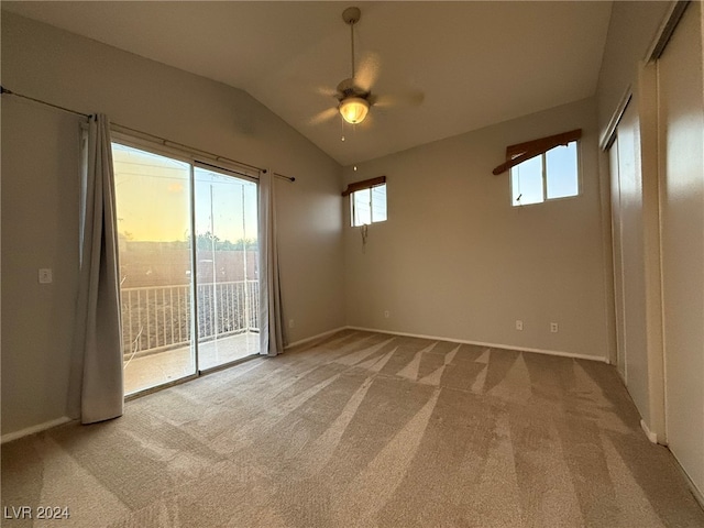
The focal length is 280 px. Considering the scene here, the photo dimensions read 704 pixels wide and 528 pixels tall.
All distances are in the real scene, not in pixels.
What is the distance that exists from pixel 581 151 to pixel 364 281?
3.48 metres

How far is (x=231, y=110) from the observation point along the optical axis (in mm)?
3445

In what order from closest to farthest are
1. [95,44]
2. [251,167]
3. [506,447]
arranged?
[506,447] → [95,44] → [251,167]

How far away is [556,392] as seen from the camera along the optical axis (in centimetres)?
251

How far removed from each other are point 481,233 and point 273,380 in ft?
10.8

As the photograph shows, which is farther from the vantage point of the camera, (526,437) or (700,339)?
(526,437)

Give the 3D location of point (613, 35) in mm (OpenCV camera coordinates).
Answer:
(2233, -1951, 2377)

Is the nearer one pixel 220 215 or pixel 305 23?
pixel 305 23

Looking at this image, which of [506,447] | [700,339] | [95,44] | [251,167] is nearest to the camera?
[700,339]

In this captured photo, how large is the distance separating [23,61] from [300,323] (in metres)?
3.74

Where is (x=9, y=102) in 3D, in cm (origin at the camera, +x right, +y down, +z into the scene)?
(-249, -117, 202)

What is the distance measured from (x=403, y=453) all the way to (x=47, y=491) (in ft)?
6.58

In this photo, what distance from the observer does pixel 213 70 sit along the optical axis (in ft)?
10.2

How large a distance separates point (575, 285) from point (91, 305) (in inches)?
194

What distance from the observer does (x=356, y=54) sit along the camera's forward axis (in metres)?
2.91

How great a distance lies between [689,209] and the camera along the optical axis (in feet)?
4.66

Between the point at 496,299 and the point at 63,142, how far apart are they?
4.88m

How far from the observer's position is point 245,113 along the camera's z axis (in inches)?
142

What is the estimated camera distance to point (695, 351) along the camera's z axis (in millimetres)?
1402

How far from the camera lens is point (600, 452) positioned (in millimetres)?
1714

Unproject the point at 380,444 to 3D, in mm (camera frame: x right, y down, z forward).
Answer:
(186, 1200, 1844)

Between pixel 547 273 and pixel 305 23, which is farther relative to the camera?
pixel 547 273

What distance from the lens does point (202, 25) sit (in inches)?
97.8
